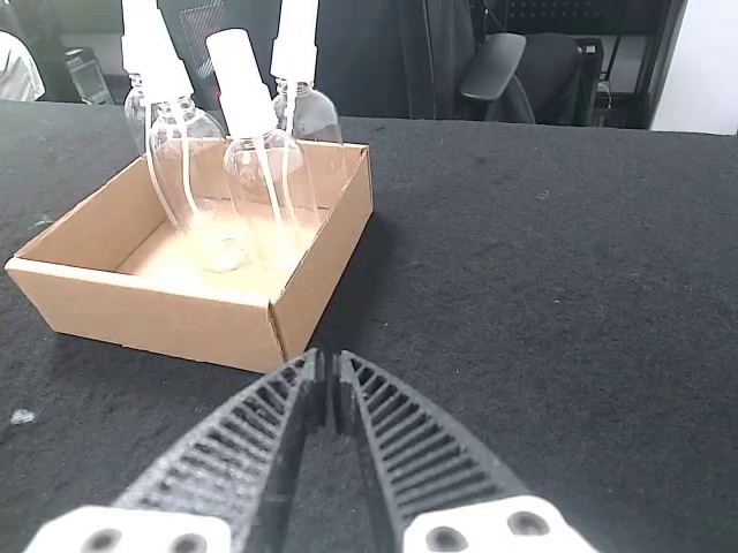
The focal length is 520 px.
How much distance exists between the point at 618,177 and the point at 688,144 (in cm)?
6.4

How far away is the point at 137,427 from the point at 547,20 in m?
1.855

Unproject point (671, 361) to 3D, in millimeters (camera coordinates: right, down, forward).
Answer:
(140, 41, 237)

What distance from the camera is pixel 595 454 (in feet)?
0.692

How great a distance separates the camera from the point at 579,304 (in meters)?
0.267

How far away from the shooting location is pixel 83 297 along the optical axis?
26.6cm

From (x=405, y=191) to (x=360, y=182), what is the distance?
0.154 feet

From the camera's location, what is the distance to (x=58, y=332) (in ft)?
0.984

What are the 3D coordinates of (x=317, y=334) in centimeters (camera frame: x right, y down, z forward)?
(-2.3, 3.4, 27.4)

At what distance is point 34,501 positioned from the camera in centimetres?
22.5

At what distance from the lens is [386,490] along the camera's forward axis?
0.295 ft

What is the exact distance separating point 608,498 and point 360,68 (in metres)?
0.610

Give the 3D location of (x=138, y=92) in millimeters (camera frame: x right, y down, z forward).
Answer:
(-123, -98, 291)

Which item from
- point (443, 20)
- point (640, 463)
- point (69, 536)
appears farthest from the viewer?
point (443, 20)

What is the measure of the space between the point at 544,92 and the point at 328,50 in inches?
25.92

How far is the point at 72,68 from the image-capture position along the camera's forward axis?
2091 mm

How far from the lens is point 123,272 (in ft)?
1.093

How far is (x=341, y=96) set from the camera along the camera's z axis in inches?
28.11

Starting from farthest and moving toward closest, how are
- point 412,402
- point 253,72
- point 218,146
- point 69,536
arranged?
point 218,146, point 253,72, point 412,402, point 69,536

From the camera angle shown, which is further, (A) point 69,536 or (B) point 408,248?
(B) point 408,248

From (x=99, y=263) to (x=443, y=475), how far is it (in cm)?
29.2

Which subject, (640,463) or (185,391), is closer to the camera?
(640,463)

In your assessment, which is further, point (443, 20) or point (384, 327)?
point (443, 20)
